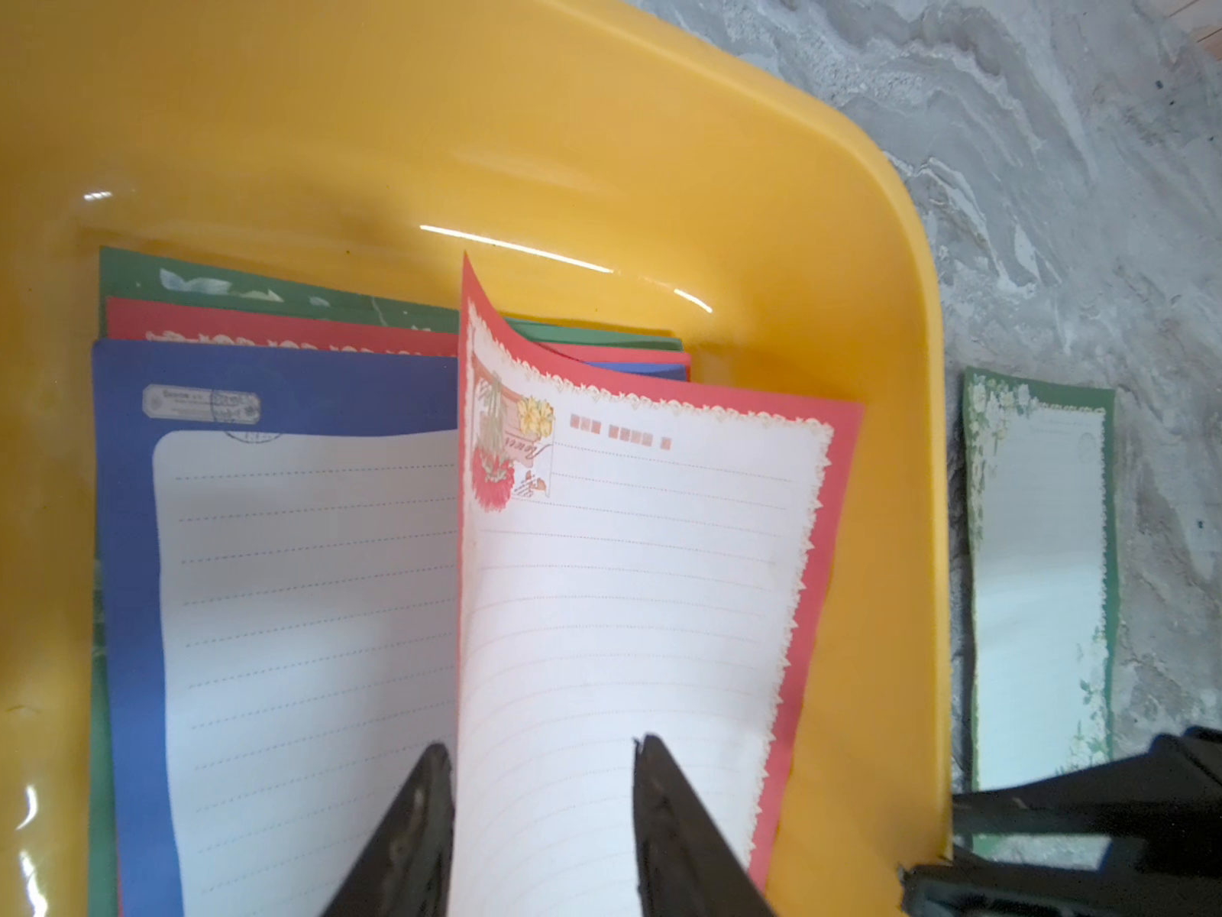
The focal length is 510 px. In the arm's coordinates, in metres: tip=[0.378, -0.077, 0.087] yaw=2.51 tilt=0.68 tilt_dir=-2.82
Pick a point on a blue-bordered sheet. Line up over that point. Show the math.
Blue-bordered sheet: at (299, 594)
Where the gripper would land: (456, 666)
Offset right in the image ≈ -0.042 m
Offset up in the image ≈ 0.023 m
Image right, in the arm's axes = (cos(yaw), sin(yaw)) = (cos(2.51), sin(2.51)) = (-0.807, 0.590)
Image up, in the arm's axes = (-sin(yaw), cos(yaw)) = (-0.590, -0.807)
Move = offset right × image right + offset up × image up = -0.042 × (-0.807, 0.590) + 0.023 × (-0.590, -0.807) = (0.020, -0.043) m
New position = tip + move = (0.378, -0.077) + (0.020, -0.043) = (0.398, -0.120) m
Length of the move = √(0.020² + (-0.043)²) = 0.047 m
Lined up before the move (within 0.02 m)? 0.047 ≥ 0.02, so no
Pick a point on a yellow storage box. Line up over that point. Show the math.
Yellow storage box: at (299, 118)
Where the gripper would land: (456, 666)
Offset right in the image ≈ -0.044 m
Offset up in the image ≈ 0.129 m
Image right, in the arm's axes = (cos(yaw), sin(yaw)) = (cos(2.51), sin(2.51)) = (-0.807, 0.590)
Image up, in the arm's axes = (-sin(yaw), cos(yaw)) = (-0.590, -0.807)
Move = offset right × image right + offset up × image up = -0.044 × (-0.807, 0.590) + 0.129 × (-0.590, -0.807) = (-0.041, -0.130) m
New position = tip + move = (0.378, -0.077) + (-0.041, -0.130) = (0.337, -0.207) m
Length of the move = √((-0.041)² + (-0.130)²) = 0.136 m
Lined up before the move (within 0.02 m)? 0.136 ≥ 0.02, so no
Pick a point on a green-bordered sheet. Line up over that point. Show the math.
Green-bordered sheet: at (1038, 594)
Where the gripper would land: (456, 666)
Offset right in the image ≈ 0.348 m
Offset up in the image ≈ -0.005 m (measured parallel to the ground, though from here the point appears above the landing spot)
Image right, in the arm's axes = (cos(yaw), sin(yaw)) = (cos(2.51), sin(2.51)) = (-0.807, 0.590)
Image up, in the arm's axes = (-sin(yaw), cos(yaw)) = (-0.590, -0.807)
Move = offset right × image right + offset up × image up = 0.348 × (-0.807, 0.590) + (-0.005) × (-0.590, -0.807) = (-0.278, 0.209) m
New position = tip + move = (0.378, -0.077) + (-0.278, 0.209) = (0.100, 0.132) m
Length of the move = √((-0.278)² + 0.209²) = 0.348 m
Lined up before the move (within 0.02 m)? 0.348 ≥ 0.02, so no
